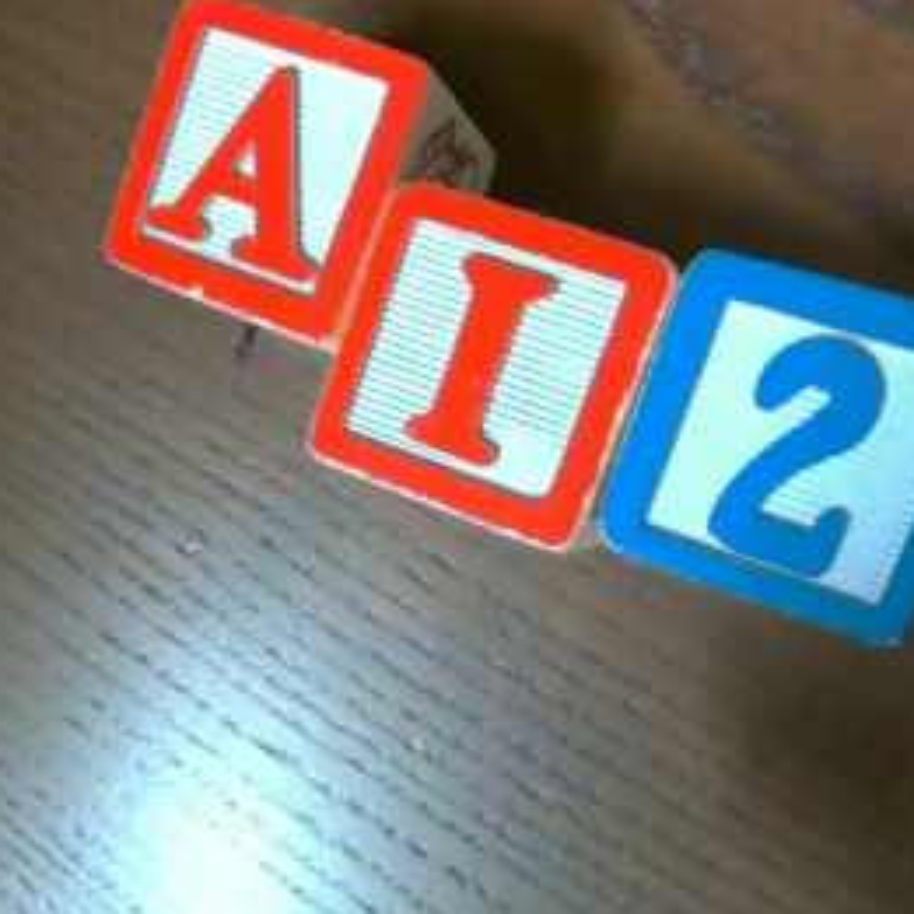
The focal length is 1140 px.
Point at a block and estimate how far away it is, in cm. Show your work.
Pixel: (828, 390)
Edge pixels: (753, 597), (862, 290)
Apparent size = sqrt((862 - 753)**2 + (597 - 290)**2) = 326 px
Real size ~ 2.9 cm
Distance from the camera = focal length * real size / apparent size = 1140 * 2.9 / 326 = 10.1 cm
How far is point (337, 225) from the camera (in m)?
0.116
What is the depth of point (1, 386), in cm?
16.6
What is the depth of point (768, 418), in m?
0.104
